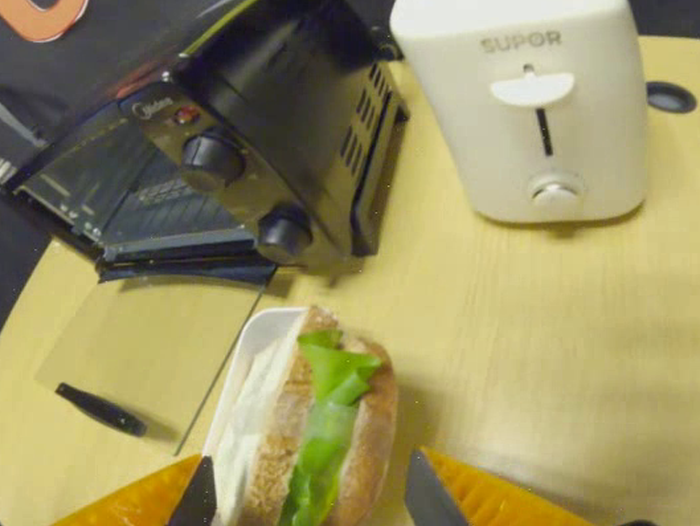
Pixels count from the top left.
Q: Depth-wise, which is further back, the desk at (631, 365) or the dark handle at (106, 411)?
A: the dark handle
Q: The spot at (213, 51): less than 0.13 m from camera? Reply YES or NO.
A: NO
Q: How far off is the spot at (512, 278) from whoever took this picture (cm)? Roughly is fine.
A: ~23 cm
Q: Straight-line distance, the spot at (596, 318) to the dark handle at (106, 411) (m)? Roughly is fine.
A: ~0.31 m
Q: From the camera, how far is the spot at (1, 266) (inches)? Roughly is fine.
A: ~40 in
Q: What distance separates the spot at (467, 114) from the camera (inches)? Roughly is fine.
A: ~7 in
